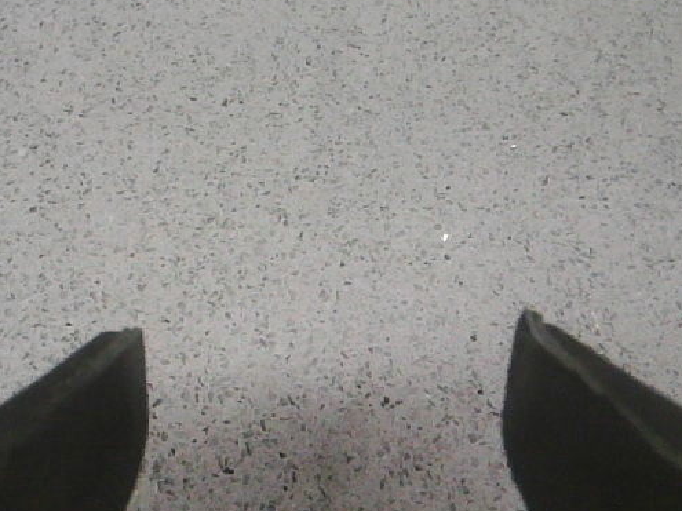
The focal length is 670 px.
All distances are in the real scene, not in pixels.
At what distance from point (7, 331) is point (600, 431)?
0.209m

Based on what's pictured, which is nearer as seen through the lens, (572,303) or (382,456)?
(382,456)

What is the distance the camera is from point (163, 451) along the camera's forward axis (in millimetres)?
223

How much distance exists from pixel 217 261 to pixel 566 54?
193mm

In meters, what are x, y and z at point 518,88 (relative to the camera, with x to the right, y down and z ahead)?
(0.081, -0.076, 0.306)

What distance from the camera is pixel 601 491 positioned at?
9.1 cm

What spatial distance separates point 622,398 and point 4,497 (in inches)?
2.93

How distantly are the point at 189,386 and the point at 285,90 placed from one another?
135 millimetres

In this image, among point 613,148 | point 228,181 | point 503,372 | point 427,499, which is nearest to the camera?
point 427,499

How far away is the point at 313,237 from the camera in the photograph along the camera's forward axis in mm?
263

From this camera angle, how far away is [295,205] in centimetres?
26.8

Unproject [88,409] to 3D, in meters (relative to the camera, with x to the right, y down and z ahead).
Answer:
(-0.035, 0.021, 0.096)

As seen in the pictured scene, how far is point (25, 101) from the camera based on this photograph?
0.281 metres

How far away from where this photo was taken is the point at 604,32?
326mm

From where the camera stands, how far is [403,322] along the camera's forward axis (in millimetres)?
250

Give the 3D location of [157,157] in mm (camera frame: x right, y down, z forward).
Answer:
(-75, -40, 273)

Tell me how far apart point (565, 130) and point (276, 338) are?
0.158 metres

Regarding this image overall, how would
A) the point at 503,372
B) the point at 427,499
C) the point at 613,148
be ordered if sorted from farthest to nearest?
the point at 613,148 → the point at 503,372 → the point at 427,499

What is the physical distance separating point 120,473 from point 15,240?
0.174m

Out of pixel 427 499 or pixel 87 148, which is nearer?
pixel 427 499

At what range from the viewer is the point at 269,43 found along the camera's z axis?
306 mm

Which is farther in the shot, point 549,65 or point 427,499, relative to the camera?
point 549,65

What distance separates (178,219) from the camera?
26.1cm
